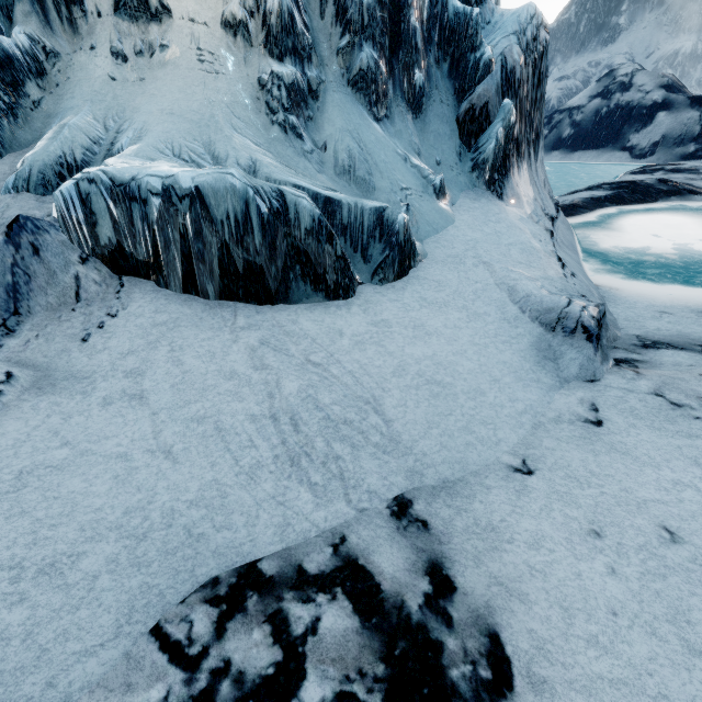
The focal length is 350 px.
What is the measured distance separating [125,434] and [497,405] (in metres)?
3.84

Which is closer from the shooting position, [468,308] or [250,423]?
[250,423]

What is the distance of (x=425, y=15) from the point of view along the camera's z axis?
7.91m

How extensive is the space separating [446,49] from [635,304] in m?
7.19

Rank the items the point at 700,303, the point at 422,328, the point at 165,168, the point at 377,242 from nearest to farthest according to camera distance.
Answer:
1. the point at 165,168
2. the point at 422,328
3. the point at 377,242
4. the point at 700,303

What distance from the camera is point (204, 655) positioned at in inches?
82.2

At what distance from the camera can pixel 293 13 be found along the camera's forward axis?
242 inches

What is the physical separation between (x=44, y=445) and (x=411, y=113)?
9.11 m

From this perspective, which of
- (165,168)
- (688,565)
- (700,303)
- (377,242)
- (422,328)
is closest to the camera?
(688,565)

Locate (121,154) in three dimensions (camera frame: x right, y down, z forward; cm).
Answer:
(-304, -260, 464)

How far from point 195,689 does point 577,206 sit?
18060 mm

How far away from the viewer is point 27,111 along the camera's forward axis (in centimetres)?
505

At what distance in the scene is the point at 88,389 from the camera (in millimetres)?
3332

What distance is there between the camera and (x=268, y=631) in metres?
2.20

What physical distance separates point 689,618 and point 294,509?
9.61ft

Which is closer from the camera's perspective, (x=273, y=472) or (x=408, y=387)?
(x=273, y=472)

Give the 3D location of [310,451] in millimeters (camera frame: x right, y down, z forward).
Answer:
(-378, 947, 3312)

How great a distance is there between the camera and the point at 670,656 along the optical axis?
2.27 metres

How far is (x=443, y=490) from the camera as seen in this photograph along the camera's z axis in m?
3.28

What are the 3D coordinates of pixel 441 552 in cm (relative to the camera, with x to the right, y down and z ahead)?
(72, 160, 278)

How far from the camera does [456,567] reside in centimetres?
269

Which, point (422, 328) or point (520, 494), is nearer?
point (520, 494)

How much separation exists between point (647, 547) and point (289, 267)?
4440 mm
